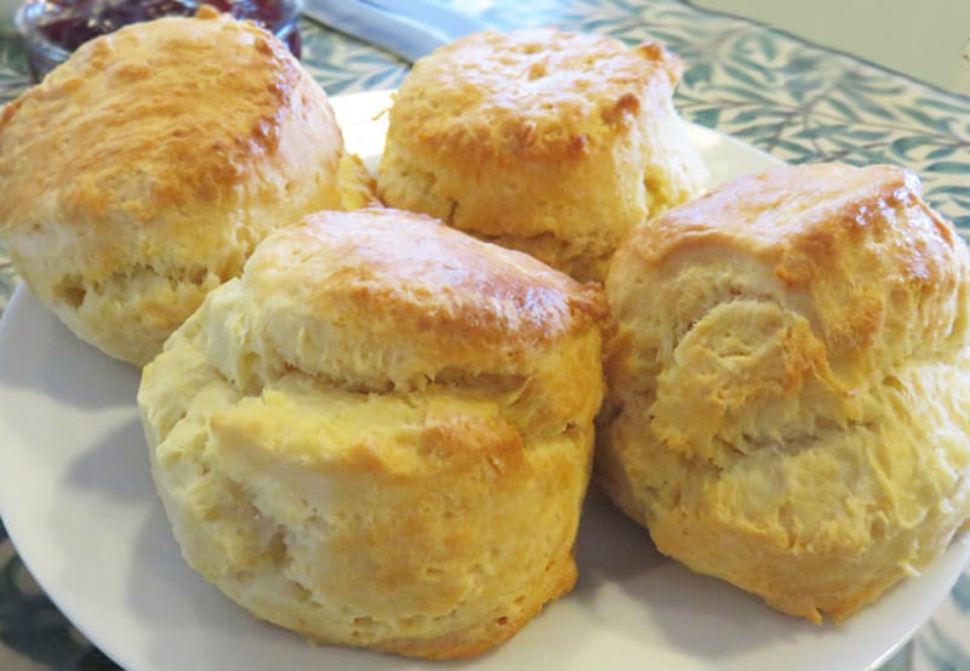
Q1. Not the length, the width: how wide is the golden brown scone @ column 382, row 434 in cm? Round it. Just the number.
A1. 7

